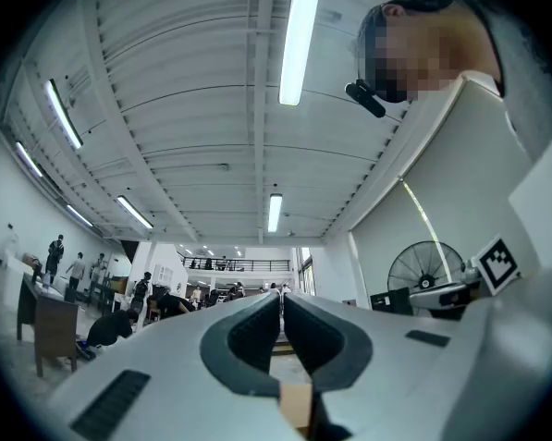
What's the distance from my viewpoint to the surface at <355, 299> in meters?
Estimated at 2.46 m.
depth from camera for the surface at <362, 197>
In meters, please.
The camera is 2.31 m from the surface at <362, 197>.
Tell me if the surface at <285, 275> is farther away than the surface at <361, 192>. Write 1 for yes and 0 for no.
1
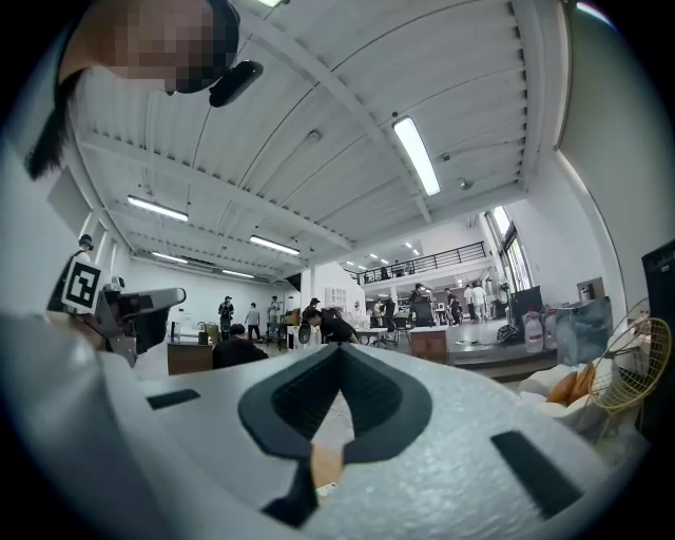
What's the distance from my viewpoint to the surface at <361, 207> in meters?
Estimated at 2.70 m.
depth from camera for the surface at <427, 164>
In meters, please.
The camera is 1.42 m from the surface at <427, 164>.
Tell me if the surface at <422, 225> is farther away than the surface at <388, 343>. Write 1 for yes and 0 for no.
0
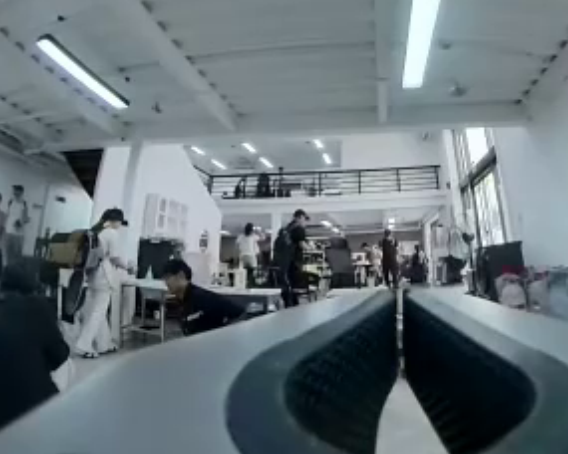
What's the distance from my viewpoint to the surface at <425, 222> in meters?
Estimated at 5.75 m.
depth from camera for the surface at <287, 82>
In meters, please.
The camera is 3.00 m from the surface at <287, 82>.
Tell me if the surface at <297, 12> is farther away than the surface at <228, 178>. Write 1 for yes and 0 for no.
0
